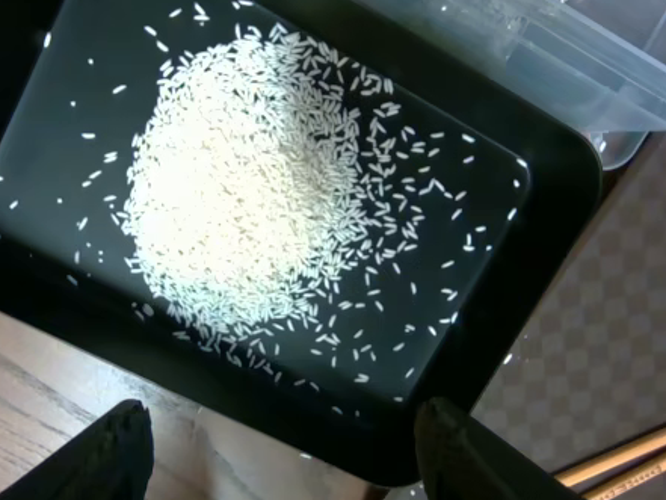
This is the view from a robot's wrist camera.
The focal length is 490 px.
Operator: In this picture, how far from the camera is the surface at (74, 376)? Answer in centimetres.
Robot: The camera is 25.1 centimetres from the surface at (74, 376).
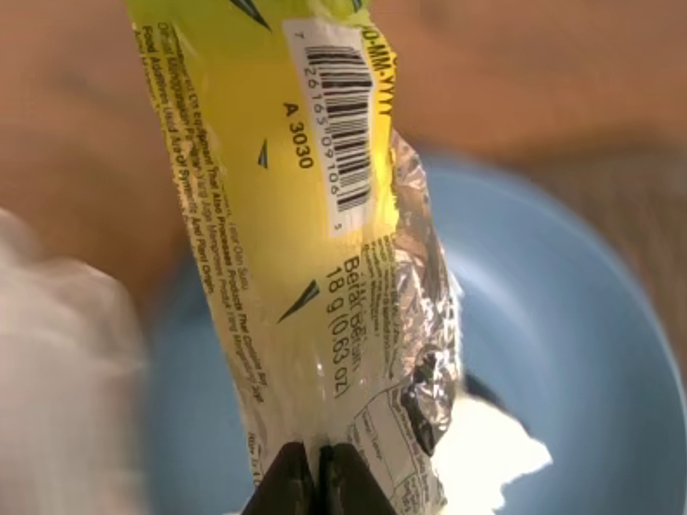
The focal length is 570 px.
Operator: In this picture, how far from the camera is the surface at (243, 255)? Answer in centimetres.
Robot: The camera is 8.4 centimetres from the surface at (243, 255).
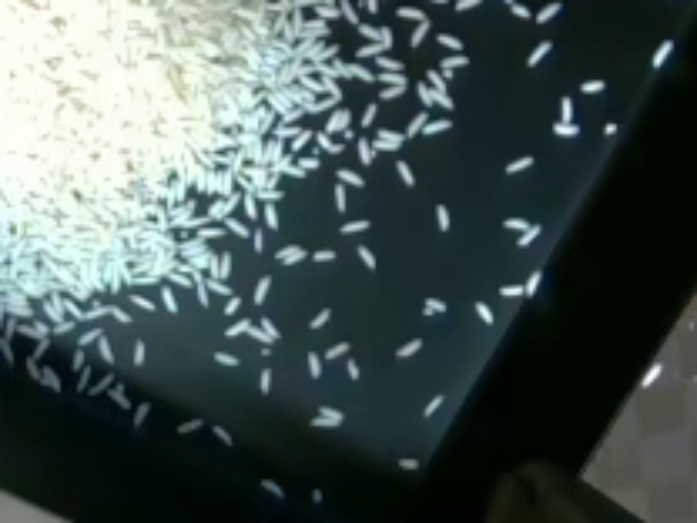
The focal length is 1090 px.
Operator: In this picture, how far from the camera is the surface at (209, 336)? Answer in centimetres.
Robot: The camera is 26.7 centimetres from the surface at (209, 336).
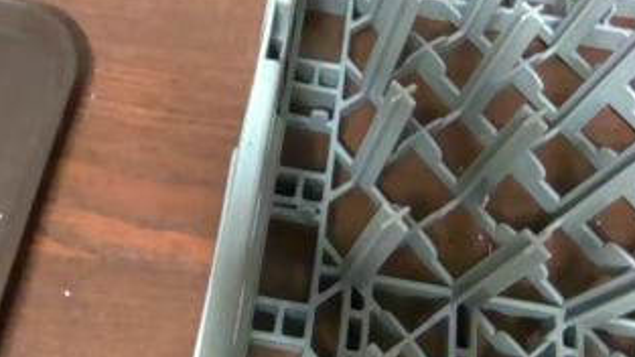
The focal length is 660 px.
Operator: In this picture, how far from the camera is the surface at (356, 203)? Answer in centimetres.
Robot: The camera is 33.2 centimetres from the surface at (356, 203).
